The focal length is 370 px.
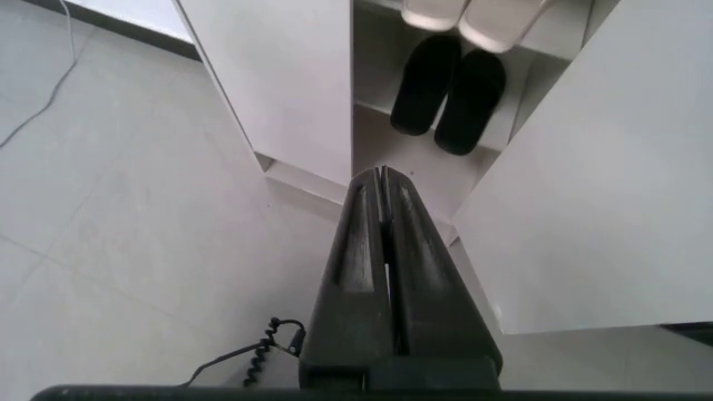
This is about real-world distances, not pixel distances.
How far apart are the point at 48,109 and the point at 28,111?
57mm

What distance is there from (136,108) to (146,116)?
0.136ft

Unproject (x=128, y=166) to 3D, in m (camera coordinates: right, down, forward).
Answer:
(-0.576, -0.086, 0.917)

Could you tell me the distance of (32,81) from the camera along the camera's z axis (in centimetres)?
103.7

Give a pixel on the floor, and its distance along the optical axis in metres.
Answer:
[133,223], 0.855 metres

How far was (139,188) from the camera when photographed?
88.9cm

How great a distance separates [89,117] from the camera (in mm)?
985

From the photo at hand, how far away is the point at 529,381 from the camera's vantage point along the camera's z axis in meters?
0.70

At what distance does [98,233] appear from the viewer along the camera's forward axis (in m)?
0.86

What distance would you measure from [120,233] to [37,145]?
1.299 ft

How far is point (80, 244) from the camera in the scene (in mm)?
855

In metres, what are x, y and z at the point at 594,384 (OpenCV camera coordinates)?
(0.456, 0.354, 0.692)

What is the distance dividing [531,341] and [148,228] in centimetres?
87.1

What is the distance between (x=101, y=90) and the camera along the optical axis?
3.286ft

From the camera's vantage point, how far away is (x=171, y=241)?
83.1cm
